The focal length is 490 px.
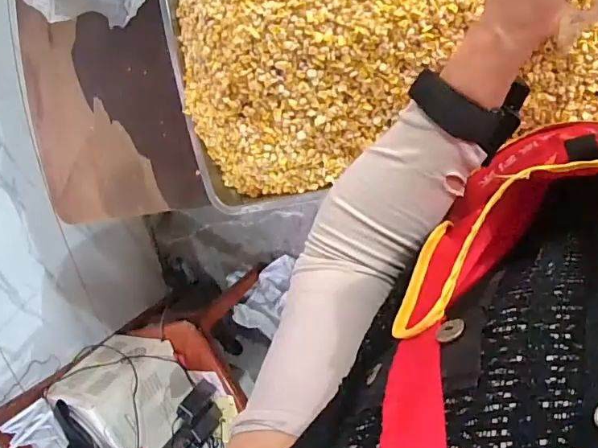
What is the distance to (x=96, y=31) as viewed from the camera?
2.523 feet

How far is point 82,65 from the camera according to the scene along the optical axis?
2.668 feet

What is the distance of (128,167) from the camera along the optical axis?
2.684 ft

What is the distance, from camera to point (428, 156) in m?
0.29

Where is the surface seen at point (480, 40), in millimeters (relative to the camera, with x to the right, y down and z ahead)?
(96, -101, 244)

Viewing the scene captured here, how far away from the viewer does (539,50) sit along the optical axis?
45.9 centimetres

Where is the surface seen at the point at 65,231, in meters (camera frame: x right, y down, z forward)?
(-0.792, 0.049, 1.517)

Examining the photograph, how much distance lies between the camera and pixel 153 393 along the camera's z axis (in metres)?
1.24

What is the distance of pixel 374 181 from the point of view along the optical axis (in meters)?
0.30

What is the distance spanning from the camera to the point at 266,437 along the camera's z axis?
0.726 feet

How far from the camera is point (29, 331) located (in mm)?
1371
